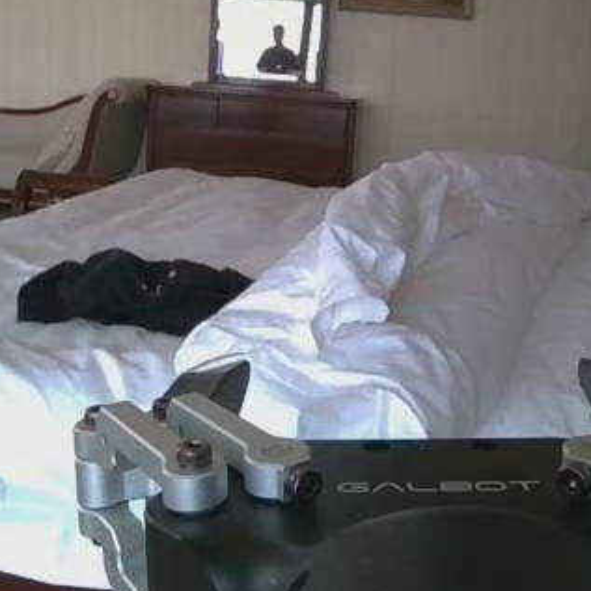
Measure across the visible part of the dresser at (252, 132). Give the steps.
Actual size ≈ 111.0 cm
Opposite edges: (148, 124), (352, 141)
Size in the image = √((352 - 148)² + (141 - 124)²) = 205 px
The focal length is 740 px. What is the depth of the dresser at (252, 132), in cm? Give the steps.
Depth = focal length · actual size / size in the image = 740 · 111.0 / 205 = 400.7 cm
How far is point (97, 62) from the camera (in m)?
4.385
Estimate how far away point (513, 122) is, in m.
4.359
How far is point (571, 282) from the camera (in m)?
1.680
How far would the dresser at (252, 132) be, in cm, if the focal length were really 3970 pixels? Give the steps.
Depth = focal length · actual size / size in the image = 3970 · 111.0 / 205 = 2149.6 cm
